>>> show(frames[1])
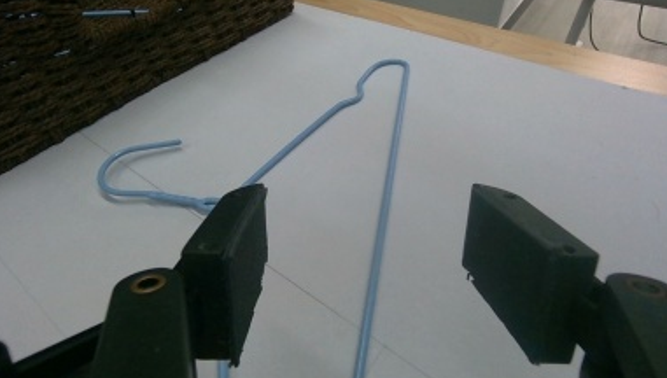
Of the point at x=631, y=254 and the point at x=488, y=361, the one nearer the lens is the point at x=488, y=361.
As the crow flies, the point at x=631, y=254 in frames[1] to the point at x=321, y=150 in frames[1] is 197 mm.
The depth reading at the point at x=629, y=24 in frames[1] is 1721 mm.
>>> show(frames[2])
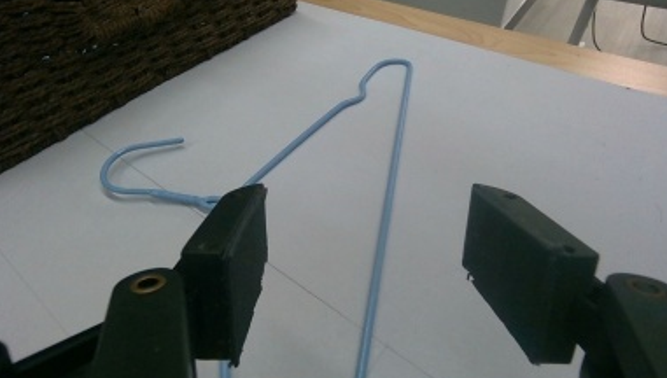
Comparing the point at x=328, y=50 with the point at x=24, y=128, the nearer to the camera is the point at x=24, y=128.
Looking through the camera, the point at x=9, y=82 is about 259 mm away.
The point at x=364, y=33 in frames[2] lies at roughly 400 mm from the camera.
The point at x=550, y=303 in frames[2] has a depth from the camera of 71 mm.
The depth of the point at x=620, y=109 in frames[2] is 295 mm.
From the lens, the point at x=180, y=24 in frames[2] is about 341 mm away.
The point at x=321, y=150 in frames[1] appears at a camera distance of 278 mm.
